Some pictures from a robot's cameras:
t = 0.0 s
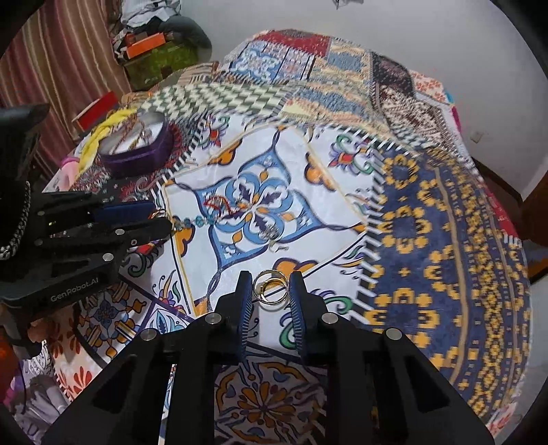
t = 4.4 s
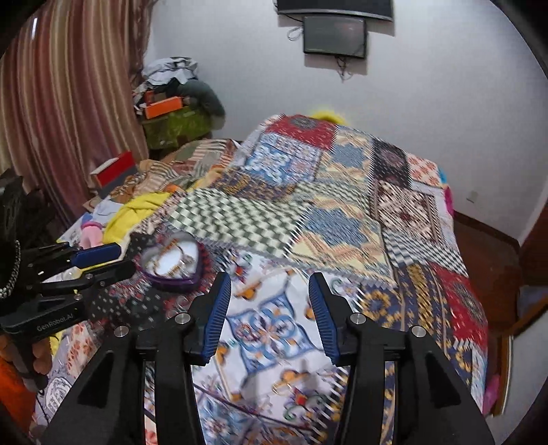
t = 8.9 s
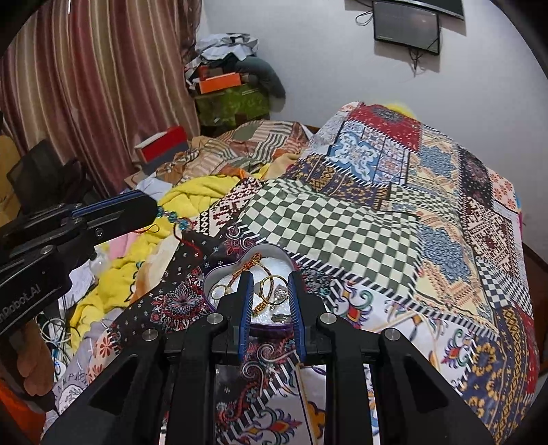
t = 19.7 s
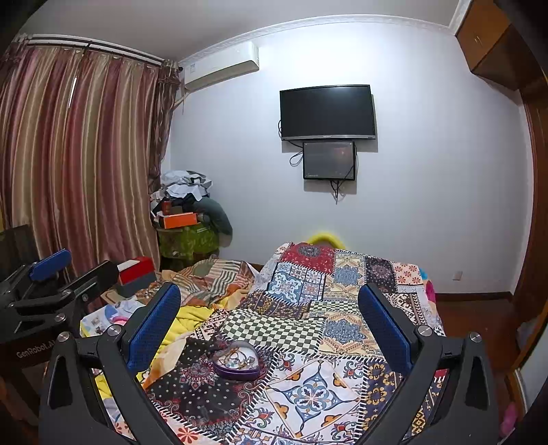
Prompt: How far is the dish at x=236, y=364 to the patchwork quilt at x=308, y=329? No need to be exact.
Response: Approximately 0.21 m

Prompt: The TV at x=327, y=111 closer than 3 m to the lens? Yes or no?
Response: Yes

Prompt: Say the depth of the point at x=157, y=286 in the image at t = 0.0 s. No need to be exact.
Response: Approximately 0.14 m

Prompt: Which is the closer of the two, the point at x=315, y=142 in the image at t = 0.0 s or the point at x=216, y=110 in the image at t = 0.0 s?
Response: The point at x=315, y=142 in the image at t = 0.0 s

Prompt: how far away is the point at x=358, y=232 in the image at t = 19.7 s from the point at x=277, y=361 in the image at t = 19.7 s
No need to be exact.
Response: Approximately 1.37 m

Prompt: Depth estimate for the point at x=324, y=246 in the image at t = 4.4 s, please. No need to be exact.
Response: Approximately 0.32 m

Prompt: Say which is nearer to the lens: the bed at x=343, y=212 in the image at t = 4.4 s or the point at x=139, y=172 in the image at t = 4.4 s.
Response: The bed at x=343, y=212 in the image at t = 4.4 s

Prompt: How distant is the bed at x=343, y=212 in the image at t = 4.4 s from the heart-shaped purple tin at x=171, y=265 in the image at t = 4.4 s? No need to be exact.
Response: Approximately 0.34 m

